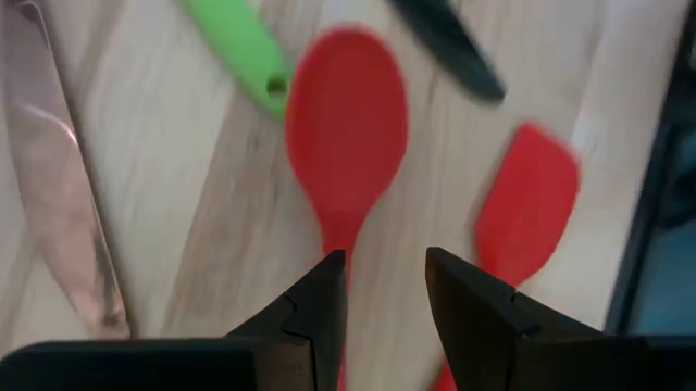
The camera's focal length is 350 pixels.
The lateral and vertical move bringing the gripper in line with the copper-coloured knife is 103 mm to the left and 26 mm up.
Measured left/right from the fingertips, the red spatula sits 62 mm to the right.
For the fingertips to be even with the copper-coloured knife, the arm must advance 8 mm.
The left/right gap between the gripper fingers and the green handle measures 45 mm to the left.
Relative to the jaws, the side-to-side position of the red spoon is 12 mm to the left.
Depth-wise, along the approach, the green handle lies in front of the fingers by 24 mm.
